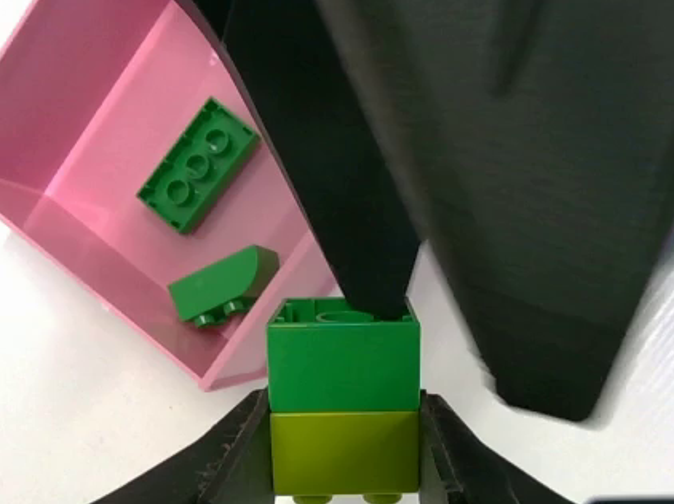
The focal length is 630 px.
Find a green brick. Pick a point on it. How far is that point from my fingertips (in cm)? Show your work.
Where the fingertips would meet: at (348, 407), depth ≈ 14.9 cm
Green brick: at (336, 359), depth ≈ 12.8 cm
Forward = object depth - fingertip depth = 12.8 - 14.9 = -2.1 cm
Right of the fingertips ≈ -0.2 cm
Down from the fingertips ≈ -1.2 cm
Straight-line distance = sqrt(forward^2 + right^2 + down^2) = sqrt((-2.1)^2 + (-0.2)^2 + (-1.2)^2) = 2.4 cm
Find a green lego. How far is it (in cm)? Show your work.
Location: (216, 144)
Opposite edges: (161, 216), (236, 119)
Size in the image = sqrt((236 - 161)^2 + (216 - 119)^2) = 123 px
True size ≈ 6.2 cm
Distance = focal length * true size / size in the image = 630 * 6.2 / 123 = 31.8 cm
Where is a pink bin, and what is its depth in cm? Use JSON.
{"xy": [106, 69], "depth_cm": 32.2}
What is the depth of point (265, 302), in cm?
24.3
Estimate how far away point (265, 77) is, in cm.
13.2
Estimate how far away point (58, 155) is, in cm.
33.1
